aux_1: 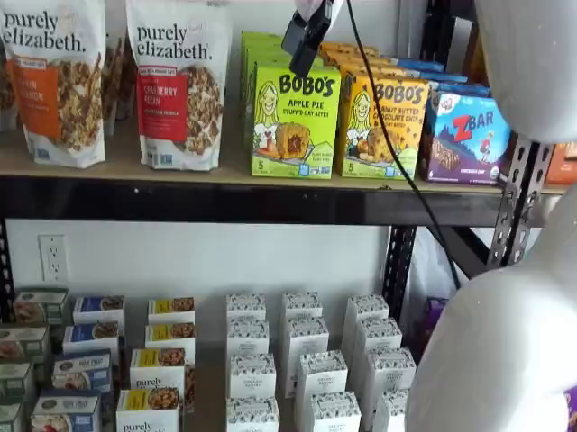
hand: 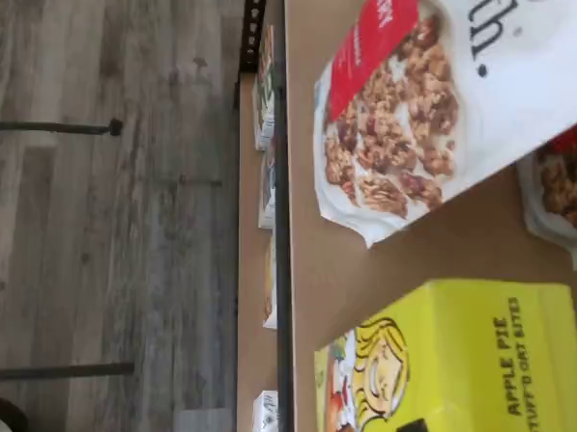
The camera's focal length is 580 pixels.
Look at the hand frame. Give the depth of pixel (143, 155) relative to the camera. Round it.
Pixel (143, 155) lies at roughly 115 centimetres from the camera.
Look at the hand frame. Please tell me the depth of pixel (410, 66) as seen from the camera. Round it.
From the look of it, pixel (410, 66) is 25 centimetres from the camera.
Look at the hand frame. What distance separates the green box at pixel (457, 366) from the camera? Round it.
The depth of the green box at pixel (457, 366) is 17 centimetres.
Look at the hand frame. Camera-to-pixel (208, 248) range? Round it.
The distance between the camera and pixel (208, 248) comes out to 109 centimetres.
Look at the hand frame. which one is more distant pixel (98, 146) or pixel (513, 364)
Between pixel (98, 146) and pixel (513, 364), the greater distance from the camera belongs to pixel (98, 146).
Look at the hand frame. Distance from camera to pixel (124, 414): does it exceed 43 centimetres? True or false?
true
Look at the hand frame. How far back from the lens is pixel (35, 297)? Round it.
Pixel (35, 297) is at a depth of 102 centimetres.
